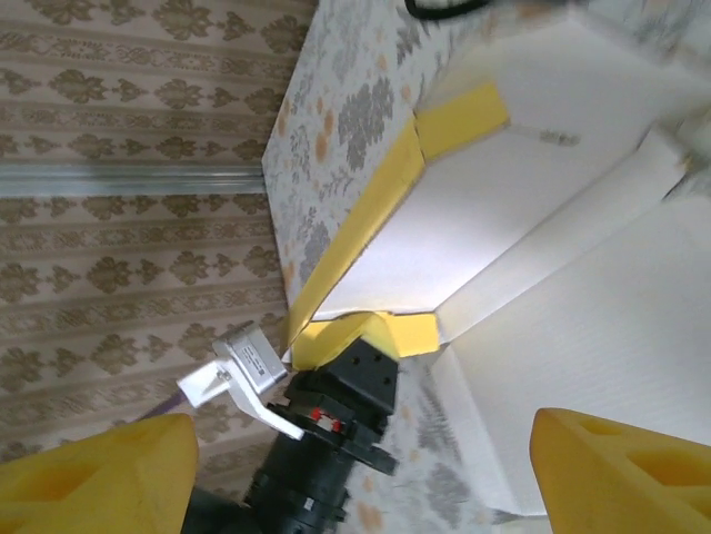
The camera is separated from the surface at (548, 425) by 85 millimeters.
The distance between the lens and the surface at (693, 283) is 202 millimeters.
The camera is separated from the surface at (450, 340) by 372 millimeters.
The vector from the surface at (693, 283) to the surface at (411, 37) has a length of 298 millimeters.
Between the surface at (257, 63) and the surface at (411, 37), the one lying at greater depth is the surface at (257, 63).
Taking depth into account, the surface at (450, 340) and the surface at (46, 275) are 703 millimeters apart.
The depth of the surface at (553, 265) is 271 millimeters.
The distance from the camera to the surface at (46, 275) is 724 millimeters.
